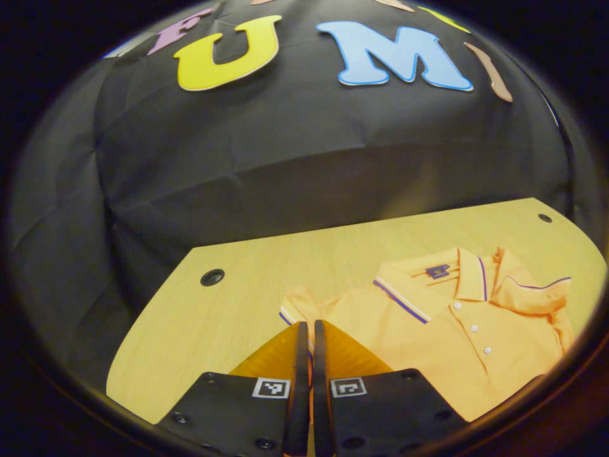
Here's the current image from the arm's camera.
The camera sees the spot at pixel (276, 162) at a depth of 43.9 centimetres.
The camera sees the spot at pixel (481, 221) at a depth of 33.3 centimetres.
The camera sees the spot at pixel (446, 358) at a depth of 12.5 centimetres.
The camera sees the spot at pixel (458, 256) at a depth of 24.7 centimetres.
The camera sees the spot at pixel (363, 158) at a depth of 40.5 centimetres.
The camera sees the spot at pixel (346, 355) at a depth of 8.6 centimetres.
